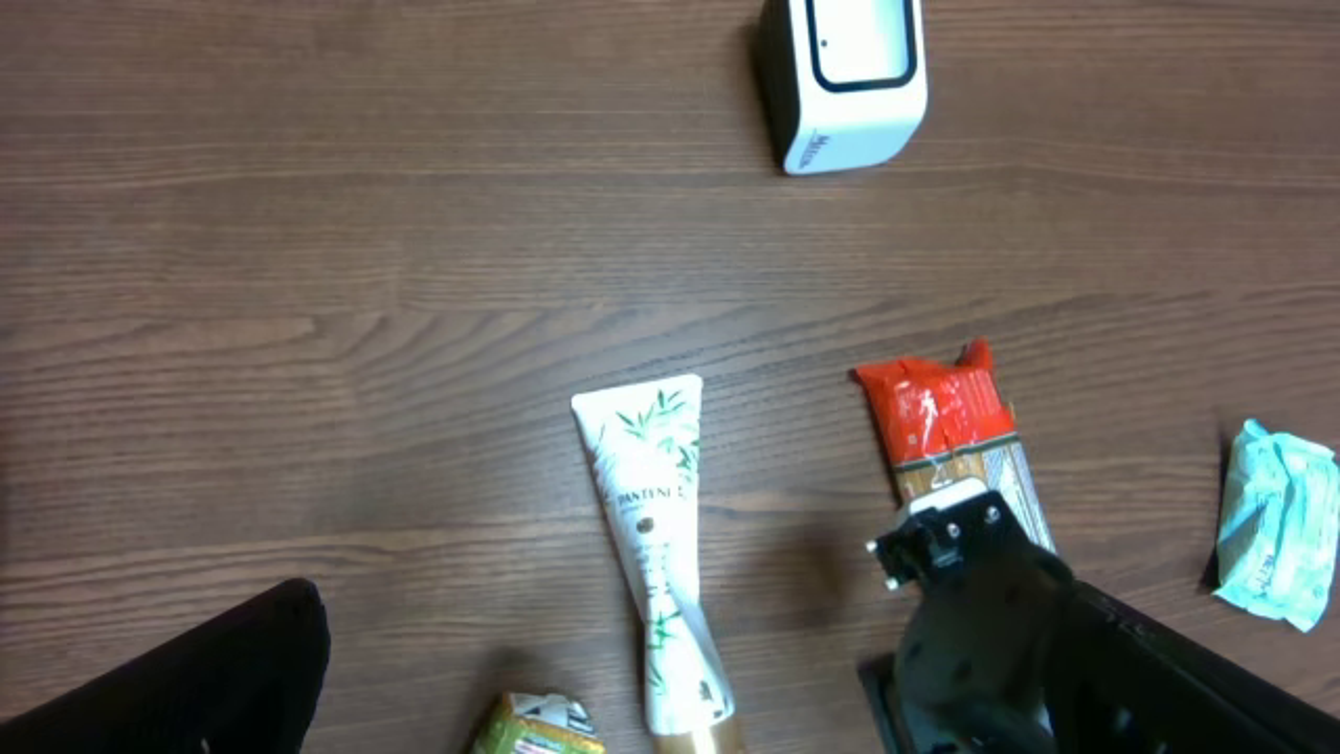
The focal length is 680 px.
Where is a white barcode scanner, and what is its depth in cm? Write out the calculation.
Pixel: (840, 53)
Edge pixels: (763, 87), (926, 87)
Size in pixels = 926 − 763 = 163 px
Physical size ≈ 10.4 cm
Distance = focal length × physical size ÷ size in pixels = 680 × 10.4 ÷ 163 = 43.4 cm
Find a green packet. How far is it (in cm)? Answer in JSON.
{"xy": [537, 723], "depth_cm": 33.4}
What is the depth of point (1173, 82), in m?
0.559
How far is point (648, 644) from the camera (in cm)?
34.7
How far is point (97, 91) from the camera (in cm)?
39.1
